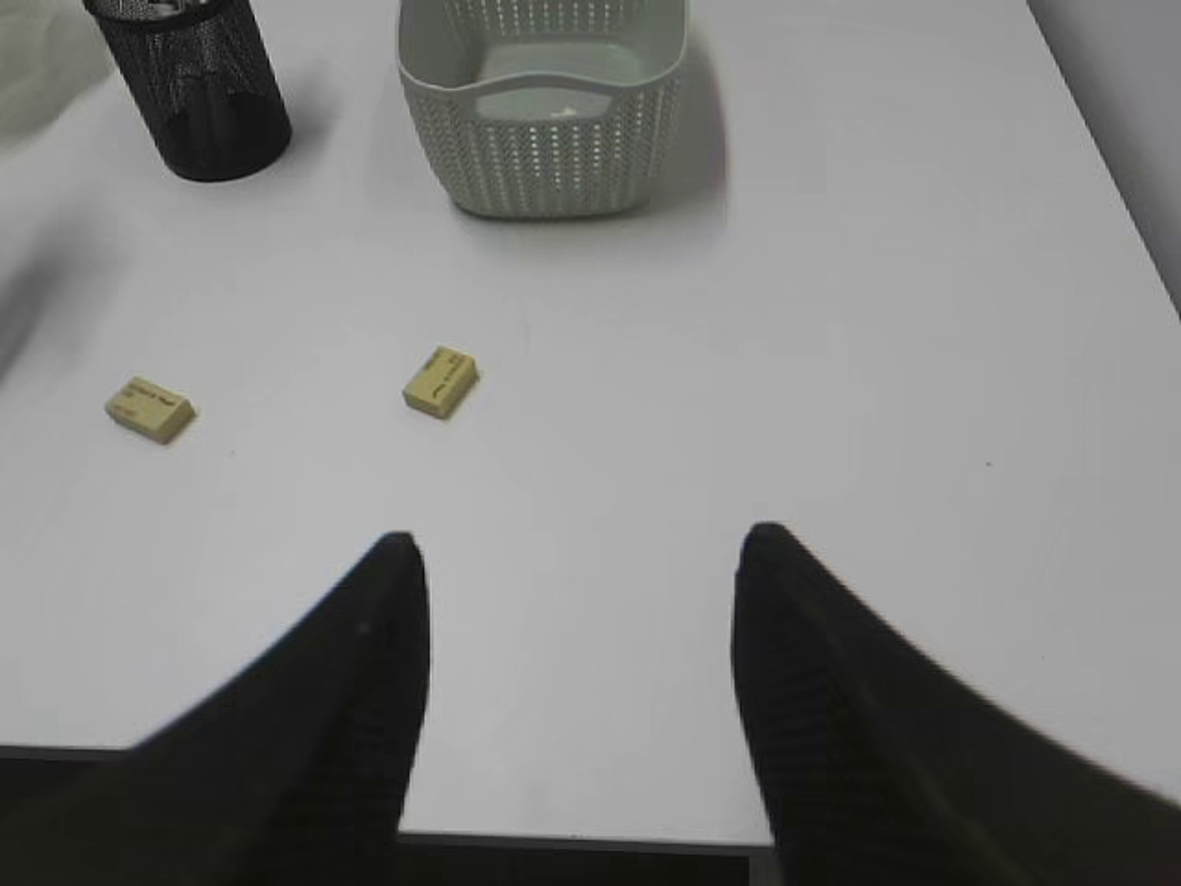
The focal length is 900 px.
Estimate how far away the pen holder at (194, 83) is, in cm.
48.2
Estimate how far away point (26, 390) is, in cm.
42.9
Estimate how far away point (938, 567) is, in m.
0.356
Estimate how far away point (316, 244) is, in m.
0.486
